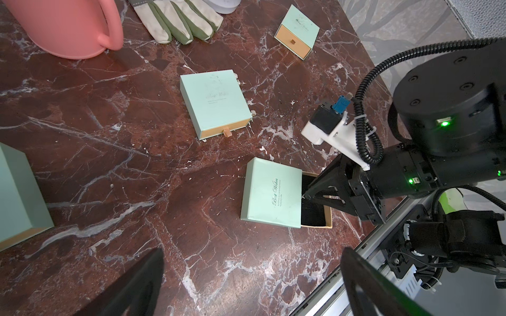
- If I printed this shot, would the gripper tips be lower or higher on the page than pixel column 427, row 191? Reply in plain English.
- In the shot, the gripper tips appear lower than pixel column 427, row 191.
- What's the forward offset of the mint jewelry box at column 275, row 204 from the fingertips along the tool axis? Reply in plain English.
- 152 mm along the approach axis.
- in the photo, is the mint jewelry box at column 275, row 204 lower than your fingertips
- No.
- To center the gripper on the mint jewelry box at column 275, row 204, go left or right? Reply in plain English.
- My answer: right.
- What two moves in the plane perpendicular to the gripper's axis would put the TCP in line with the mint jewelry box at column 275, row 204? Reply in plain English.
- It's 36 mm to the right and 97 mm down in the gripper's frame.
